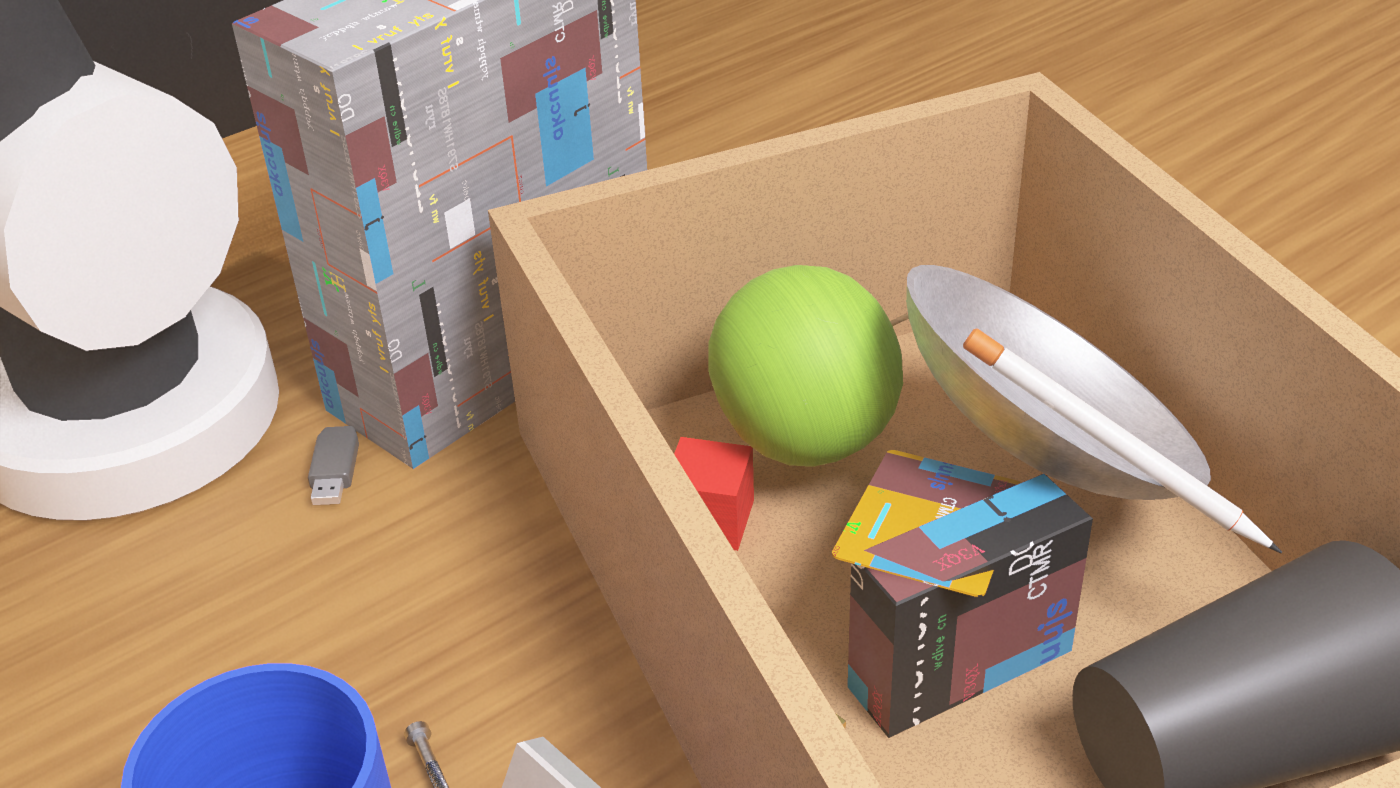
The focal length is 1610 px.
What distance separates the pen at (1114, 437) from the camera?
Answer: 561 mm
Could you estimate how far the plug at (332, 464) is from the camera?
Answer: 704 mm
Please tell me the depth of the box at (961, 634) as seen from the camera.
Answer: 568 mm
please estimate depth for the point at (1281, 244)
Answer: 822 mm
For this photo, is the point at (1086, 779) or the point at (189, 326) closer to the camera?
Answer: the point at (1086, 779)
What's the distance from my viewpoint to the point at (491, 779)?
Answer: 580 mm
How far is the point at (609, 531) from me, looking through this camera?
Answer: 602 mm
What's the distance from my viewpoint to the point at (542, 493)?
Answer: 698 mm
